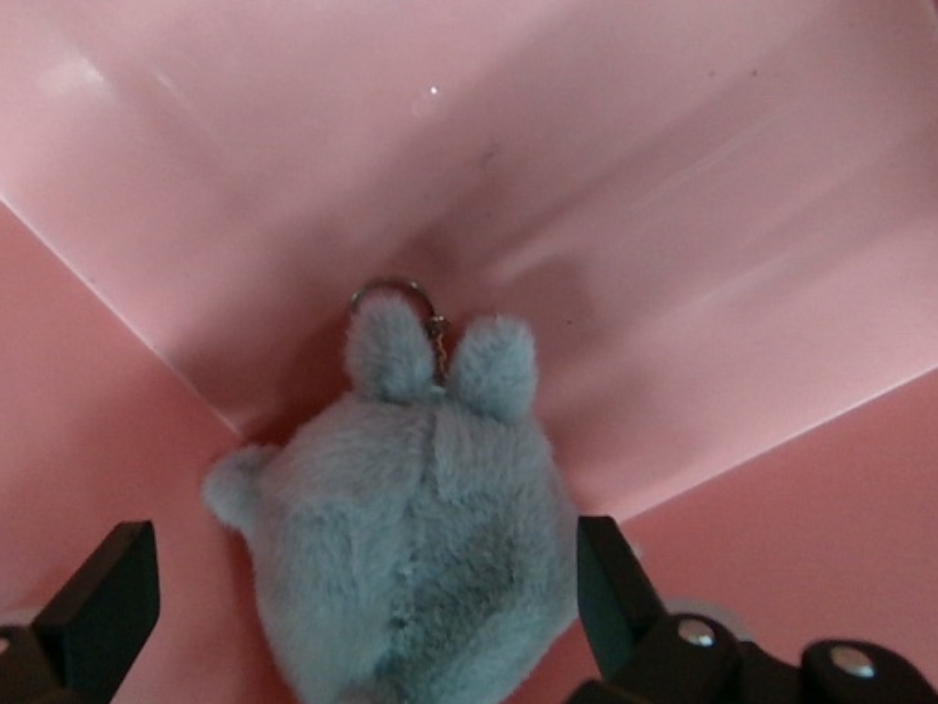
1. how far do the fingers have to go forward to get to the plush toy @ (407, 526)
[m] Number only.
0.010
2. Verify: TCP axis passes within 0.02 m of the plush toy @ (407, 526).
yes
